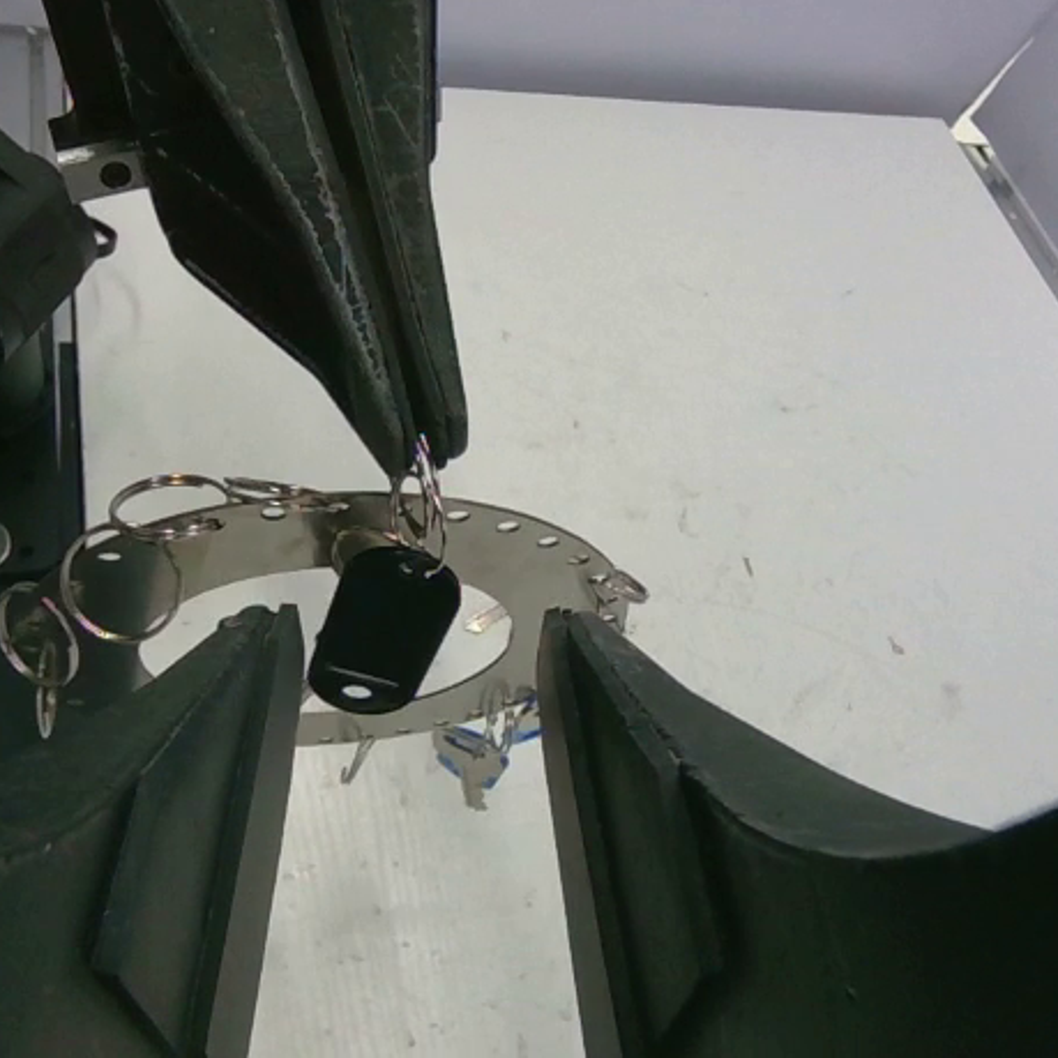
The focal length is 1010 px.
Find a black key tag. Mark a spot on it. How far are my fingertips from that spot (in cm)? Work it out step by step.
Where the fingertips would meet: pixel (417, 626), depth ~ 14.9 cm
Black key tag: pixel (393, 607), depth ~ 16.3 cm
Ahead = object depth - fingertip depth = 16.3 - 14.9 = 1.4 cm
Right of the fingertips ~ -0.4 cm
Down from the fingertips ~ -0.1 cm
Total distance = sqrt(ahead**2 + right**2 + down**2) = sqrt(1.4**2 + (-0.4)**2 + (-0.1)**2) = 1.5 cm
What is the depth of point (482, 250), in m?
0.637
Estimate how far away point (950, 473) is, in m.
0.636
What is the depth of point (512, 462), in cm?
55.5
